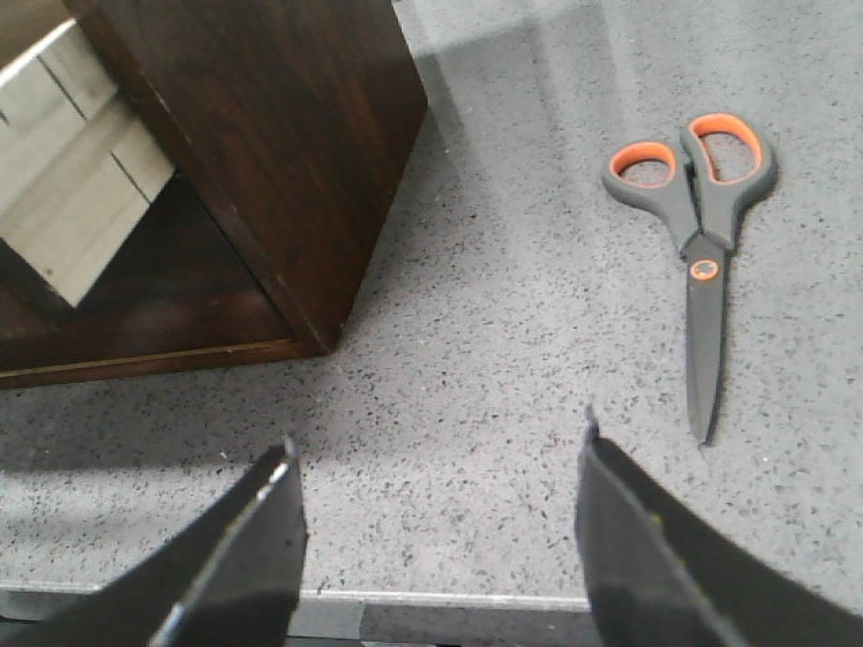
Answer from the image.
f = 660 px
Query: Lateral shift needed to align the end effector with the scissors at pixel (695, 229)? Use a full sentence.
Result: Measured sideways from the fingers, the position of the scissors at pixel (695, 229) is 11.7 centimeters to the right.
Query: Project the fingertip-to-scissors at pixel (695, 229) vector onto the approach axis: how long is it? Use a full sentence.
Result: Moving straight along its axis, the tool tip reaches the level of the scissors at pixel (695, 229) after 18.9 centimeters.
